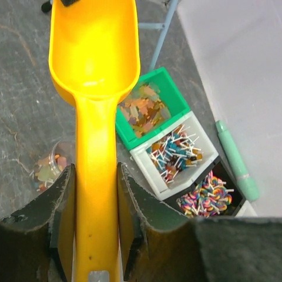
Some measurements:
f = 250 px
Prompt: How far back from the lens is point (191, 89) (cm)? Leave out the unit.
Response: 78.6

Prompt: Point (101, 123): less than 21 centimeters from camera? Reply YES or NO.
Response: YES.

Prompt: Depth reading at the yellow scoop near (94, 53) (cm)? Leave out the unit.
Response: 17.8

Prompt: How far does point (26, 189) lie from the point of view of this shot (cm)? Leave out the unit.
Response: 39.2

